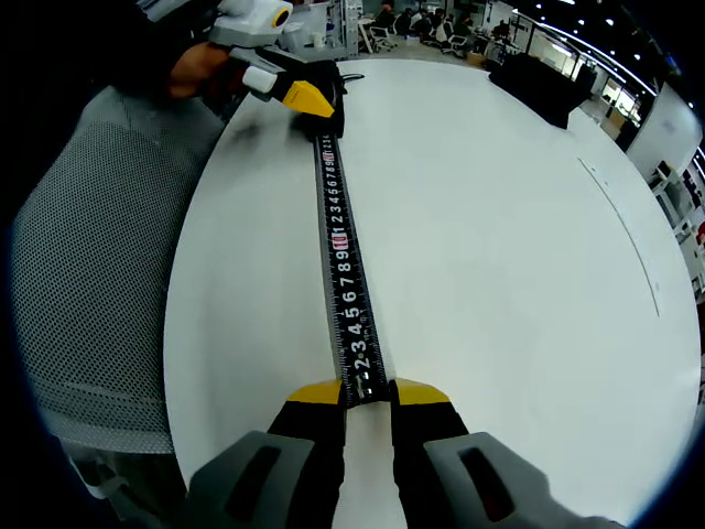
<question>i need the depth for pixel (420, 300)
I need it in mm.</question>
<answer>Roughly 147 mm</answer>
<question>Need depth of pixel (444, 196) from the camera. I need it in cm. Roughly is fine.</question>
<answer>Roughly 19 cm</answer>
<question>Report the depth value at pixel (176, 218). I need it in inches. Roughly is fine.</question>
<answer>Roughly 8 in</answer>
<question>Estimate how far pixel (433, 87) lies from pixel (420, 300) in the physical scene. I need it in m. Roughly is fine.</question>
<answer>Roughly 0.40 m</answer>
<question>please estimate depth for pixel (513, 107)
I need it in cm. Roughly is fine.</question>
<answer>Roughly 30 cm</answer>
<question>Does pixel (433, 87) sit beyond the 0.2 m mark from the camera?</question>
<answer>Yes</answer>
